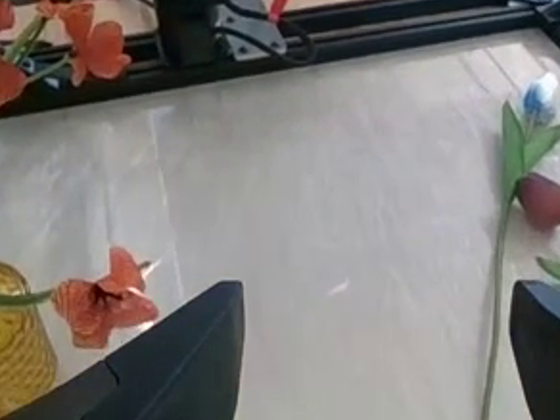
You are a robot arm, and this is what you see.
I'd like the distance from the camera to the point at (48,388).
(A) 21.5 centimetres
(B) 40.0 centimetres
B
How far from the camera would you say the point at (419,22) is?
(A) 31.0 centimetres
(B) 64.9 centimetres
B
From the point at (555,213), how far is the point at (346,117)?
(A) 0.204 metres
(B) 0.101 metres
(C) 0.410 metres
A
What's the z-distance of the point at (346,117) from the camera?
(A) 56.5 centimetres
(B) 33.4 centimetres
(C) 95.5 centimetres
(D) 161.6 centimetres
A
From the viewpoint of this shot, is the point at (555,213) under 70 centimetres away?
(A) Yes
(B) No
A
